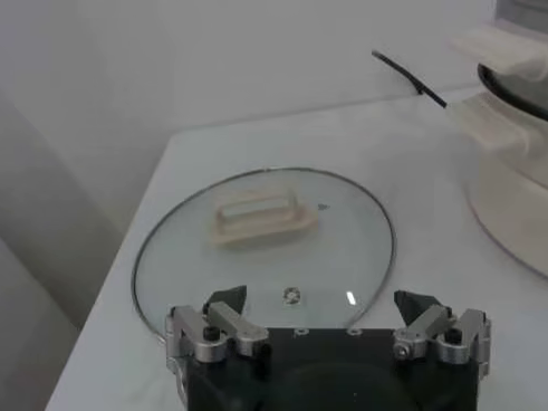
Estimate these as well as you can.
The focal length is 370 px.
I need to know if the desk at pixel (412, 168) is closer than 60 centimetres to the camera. yes
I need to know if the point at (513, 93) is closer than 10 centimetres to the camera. no
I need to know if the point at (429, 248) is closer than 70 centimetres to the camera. yes
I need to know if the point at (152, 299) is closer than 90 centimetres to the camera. yes
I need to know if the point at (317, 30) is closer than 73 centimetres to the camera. yes
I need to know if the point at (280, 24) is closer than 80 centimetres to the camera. yes
